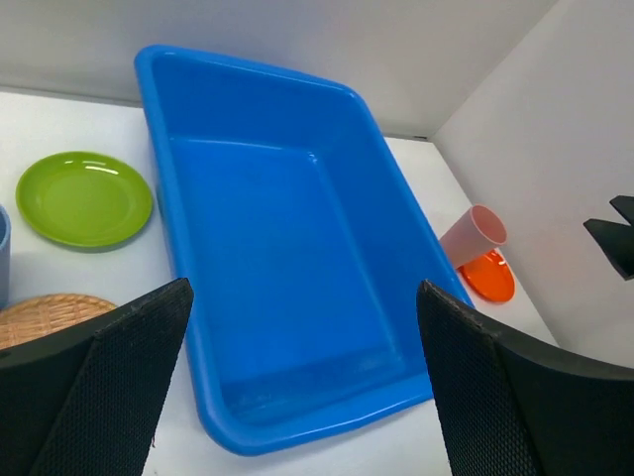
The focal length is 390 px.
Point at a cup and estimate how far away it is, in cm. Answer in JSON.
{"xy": [478, 232], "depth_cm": 66.8}
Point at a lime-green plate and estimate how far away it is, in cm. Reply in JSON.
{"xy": [82, 198], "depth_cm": 49.4}
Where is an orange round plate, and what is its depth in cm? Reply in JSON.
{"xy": [487, 273], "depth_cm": 82.1}
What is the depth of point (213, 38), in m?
0.602
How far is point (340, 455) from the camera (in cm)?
47.7
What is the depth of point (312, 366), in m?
0.521
